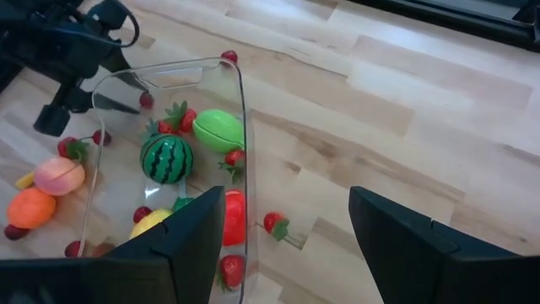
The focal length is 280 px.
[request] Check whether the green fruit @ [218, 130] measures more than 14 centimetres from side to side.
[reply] no
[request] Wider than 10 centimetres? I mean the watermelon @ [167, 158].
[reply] no
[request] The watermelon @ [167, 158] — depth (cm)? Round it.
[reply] about 32 centimetres
